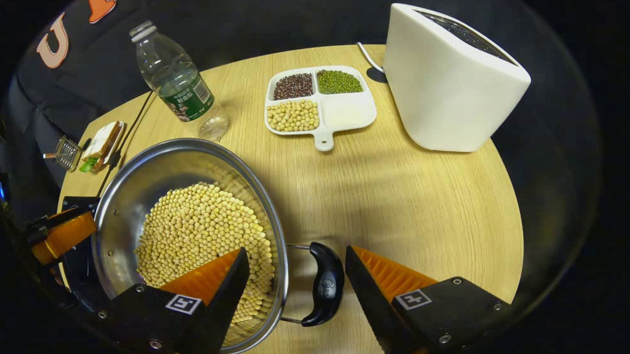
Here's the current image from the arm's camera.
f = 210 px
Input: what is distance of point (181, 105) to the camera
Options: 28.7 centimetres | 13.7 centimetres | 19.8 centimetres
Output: 19.8 centimetres
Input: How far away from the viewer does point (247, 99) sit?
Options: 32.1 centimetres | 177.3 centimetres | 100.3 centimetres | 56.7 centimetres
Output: 32.1 centimetres
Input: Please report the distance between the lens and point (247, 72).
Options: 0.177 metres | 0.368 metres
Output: 0.368 metres
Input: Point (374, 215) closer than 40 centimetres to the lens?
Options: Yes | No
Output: Yes
